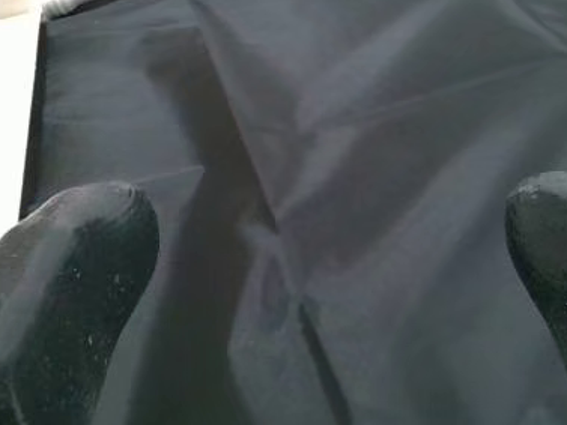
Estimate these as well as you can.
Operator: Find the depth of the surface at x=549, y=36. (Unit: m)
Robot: about 0.37 metres
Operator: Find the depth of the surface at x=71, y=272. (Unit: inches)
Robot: about 3 inches
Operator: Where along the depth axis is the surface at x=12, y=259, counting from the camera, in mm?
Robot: about 70 millimetres
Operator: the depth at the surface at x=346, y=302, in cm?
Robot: about 24 centimetres
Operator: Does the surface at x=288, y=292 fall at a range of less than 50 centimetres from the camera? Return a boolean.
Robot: true
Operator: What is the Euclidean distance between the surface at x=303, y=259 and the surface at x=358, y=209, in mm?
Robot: about 37 millimetres
